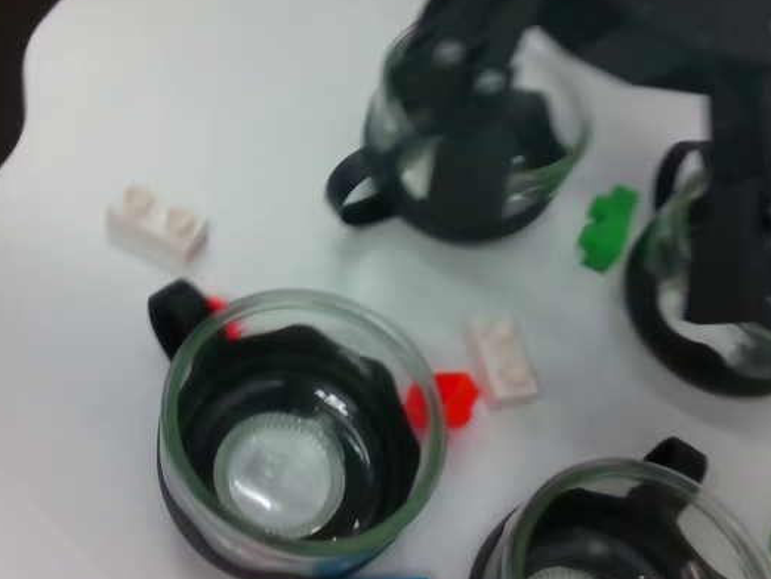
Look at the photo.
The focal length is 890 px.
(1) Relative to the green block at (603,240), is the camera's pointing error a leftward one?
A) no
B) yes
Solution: B) yes
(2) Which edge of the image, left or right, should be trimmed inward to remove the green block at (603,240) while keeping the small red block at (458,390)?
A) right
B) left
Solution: A) right
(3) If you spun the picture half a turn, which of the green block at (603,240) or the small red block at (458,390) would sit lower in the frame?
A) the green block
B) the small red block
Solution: A) the green block
